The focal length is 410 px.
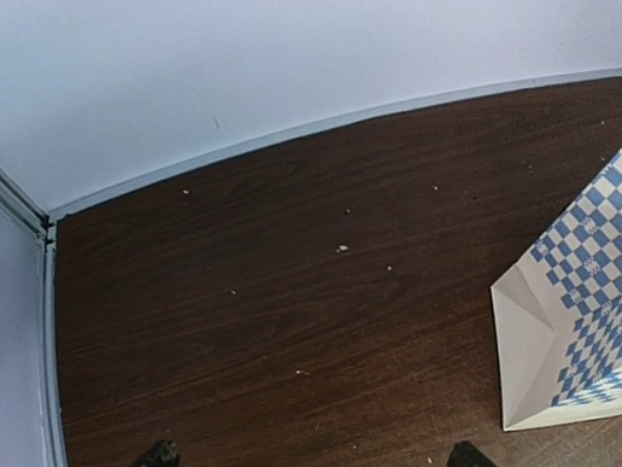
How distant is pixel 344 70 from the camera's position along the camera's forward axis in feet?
1.621

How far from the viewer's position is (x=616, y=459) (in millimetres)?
290

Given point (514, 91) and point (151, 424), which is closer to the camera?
point (151, 424)

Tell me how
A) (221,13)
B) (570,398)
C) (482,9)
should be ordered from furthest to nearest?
(482,9), (221,13), (570,398)

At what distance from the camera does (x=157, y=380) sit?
38.0cm

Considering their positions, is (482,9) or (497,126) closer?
(482,9)

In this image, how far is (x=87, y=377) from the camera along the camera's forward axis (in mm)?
386

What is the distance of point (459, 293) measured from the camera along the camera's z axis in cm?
40.2

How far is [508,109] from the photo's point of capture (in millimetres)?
537

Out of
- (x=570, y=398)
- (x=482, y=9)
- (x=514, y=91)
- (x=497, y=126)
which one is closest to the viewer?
(x=570, y=398)

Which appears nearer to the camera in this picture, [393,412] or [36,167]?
[393,412]

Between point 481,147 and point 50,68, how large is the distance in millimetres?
536

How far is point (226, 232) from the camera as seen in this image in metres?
0.464

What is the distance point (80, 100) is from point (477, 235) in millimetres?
488

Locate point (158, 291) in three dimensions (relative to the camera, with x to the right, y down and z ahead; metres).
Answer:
(-0.172, 0.064, 0.433)

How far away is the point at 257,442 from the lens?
34.4cm

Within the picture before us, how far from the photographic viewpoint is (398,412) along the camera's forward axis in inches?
13.69

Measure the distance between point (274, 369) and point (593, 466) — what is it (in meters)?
0.347

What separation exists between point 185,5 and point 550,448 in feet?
1.893

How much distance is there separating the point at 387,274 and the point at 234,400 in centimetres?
20.3

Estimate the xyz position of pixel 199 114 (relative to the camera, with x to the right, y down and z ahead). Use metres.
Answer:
(-0.141, -0.152, 0.487)

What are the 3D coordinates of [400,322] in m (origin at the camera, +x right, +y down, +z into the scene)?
(0.090, 0.089, 0.393)

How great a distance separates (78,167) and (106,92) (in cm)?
12.9
